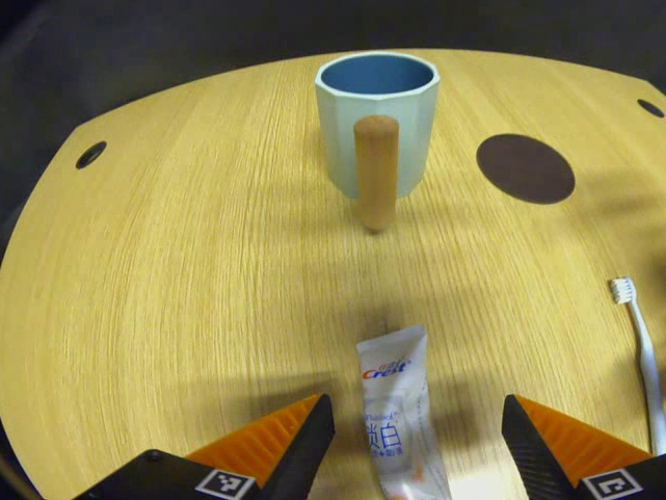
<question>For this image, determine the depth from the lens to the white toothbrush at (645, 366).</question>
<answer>Approximately 13.1 centimeters</answer>
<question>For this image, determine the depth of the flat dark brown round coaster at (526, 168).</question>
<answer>Approximately 24.2 centimeters</answer>
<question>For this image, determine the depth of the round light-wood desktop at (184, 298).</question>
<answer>Approximately 22.1 centimeters</answer>
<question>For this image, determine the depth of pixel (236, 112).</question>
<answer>Approximately 35.1 centimeters</answer>
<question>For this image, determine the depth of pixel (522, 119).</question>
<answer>Approximately 28.5 centimeters</answer>
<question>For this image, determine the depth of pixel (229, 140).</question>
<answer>Approximately 31.7 centimeters</answer>
